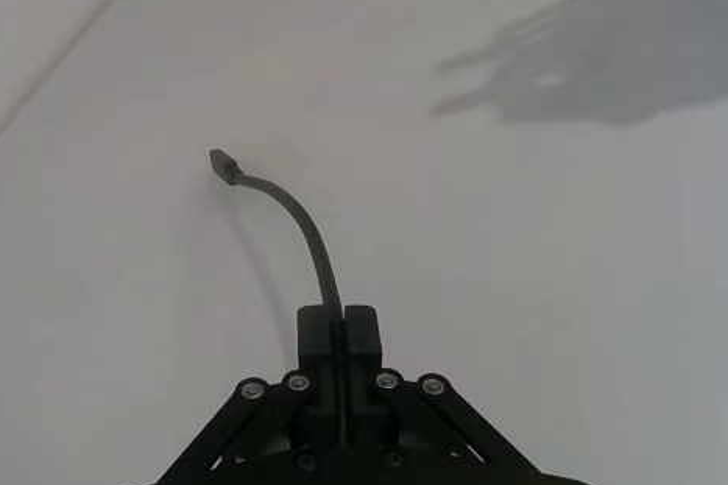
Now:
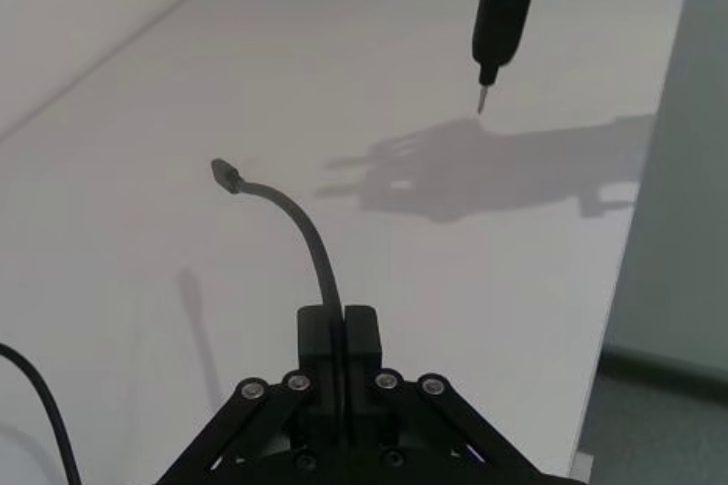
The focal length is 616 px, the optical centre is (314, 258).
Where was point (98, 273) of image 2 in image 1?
[140, 263]
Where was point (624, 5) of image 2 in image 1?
out of view
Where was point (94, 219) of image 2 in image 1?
[120, 194]
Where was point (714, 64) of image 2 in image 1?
out of view
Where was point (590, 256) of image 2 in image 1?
out of view
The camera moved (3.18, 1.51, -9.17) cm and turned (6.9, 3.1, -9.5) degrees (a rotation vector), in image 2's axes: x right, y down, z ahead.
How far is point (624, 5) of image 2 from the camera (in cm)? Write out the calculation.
Same point in image 1: out of view, so can't triangulate
Depth by eye ~ 52.5 cm
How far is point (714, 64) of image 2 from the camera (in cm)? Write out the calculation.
Same point in image 1: out of view, so can't triangulate
Depth by eye ~ 72.8 cm
